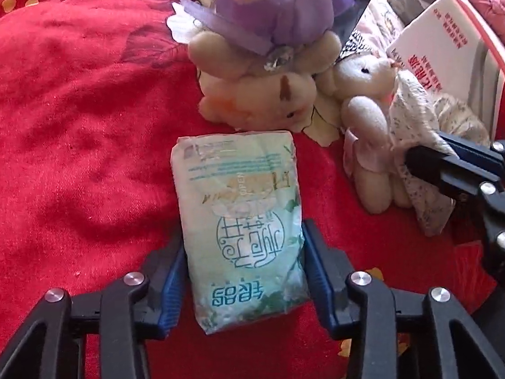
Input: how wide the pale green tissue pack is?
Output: Roughly 4.5cm
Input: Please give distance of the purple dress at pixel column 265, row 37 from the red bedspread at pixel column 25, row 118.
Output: Roughly 12.4cm
